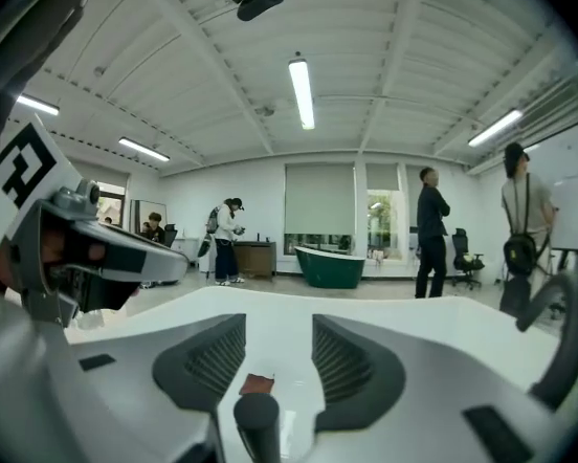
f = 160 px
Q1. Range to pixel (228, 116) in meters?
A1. ~2.30 m

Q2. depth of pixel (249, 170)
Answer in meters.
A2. ~3.71 m

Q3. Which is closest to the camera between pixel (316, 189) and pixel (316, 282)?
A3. Pixel (316, 282)

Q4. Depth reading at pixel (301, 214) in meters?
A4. ~3.58 m

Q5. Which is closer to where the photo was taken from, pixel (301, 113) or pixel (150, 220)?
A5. Pixel (301, 113)

